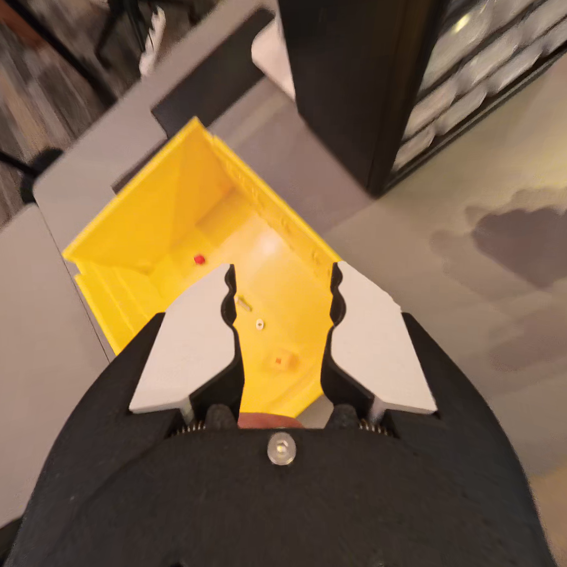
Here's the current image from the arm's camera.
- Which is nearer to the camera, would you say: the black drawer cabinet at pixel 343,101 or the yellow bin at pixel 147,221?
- The black drawer cabinet
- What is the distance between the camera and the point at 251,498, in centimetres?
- Around 4.2 centimetres
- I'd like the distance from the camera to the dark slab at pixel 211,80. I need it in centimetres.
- Around 38.9 centimetres
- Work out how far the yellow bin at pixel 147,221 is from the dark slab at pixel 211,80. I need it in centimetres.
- Around 27.6 centimetres
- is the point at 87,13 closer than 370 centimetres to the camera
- Yes
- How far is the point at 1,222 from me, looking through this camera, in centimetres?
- Around 148.5 centimetres
